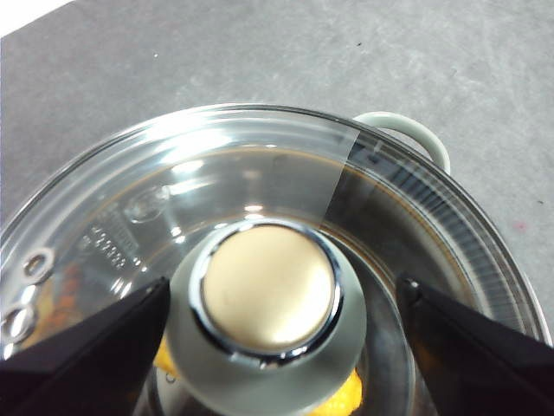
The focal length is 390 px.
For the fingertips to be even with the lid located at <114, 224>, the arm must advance 7cm.
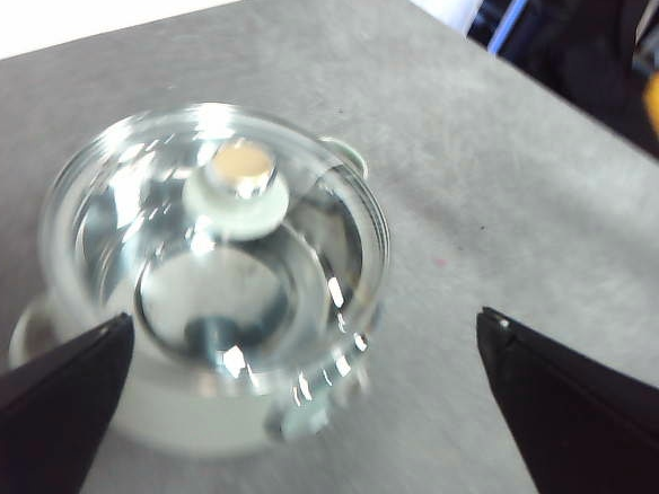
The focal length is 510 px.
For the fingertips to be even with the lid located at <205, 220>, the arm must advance 19cm.
